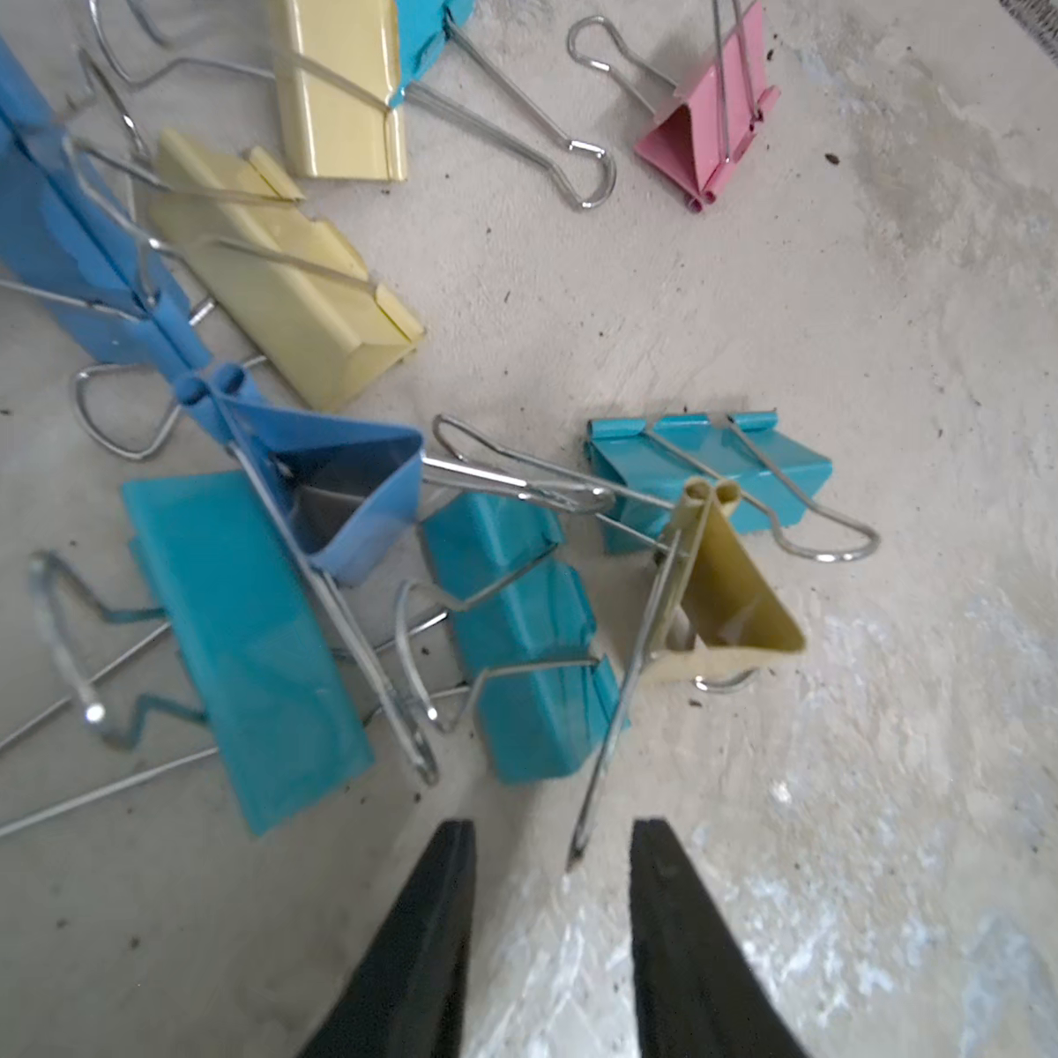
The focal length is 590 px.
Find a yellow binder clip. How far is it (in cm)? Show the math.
Position in the image: (288, 277)
Endpoints: (219, 301), (313, 219)
Size in pixels = sqrt((313 - 219)^2 + (301 - 219)^2) = 125 px
Actual size: about 2.3 cm
Distance = focal length * actual size / size in pixels = 590 * 2.3 / 125 = 10.9 cm
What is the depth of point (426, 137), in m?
0.138
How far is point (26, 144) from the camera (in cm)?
7.6
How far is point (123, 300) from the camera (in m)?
0.088
